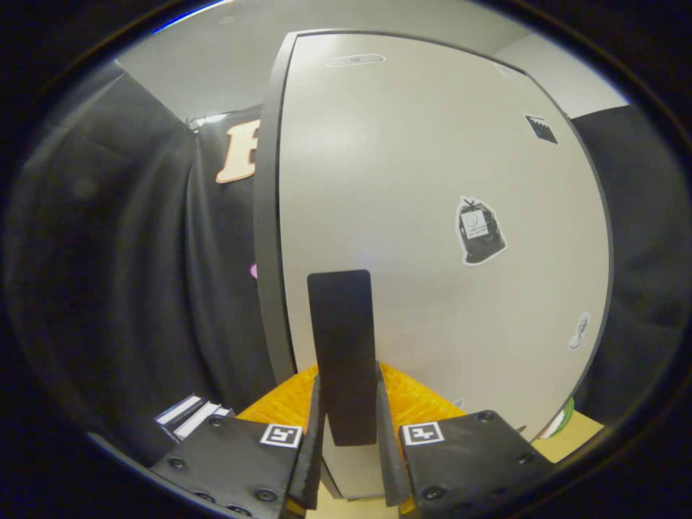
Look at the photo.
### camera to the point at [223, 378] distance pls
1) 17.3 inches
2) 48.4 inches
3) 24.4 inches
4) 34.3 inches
3)

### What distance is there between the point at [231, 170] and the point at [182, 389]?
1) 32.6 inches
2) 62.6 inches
1)

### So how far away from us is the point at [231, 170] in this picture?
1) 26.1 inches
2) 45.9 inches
1)

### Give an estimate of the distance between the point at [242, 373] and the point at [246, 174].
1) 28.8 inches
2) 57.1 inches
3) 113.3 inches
1)

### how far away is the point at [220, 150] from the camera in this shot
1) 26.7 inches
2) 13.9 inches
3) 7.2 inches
1)

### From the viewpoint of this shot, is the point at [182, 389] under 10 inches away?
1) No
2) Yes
1)

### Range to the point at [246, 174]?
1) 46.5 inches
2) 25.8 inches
2)

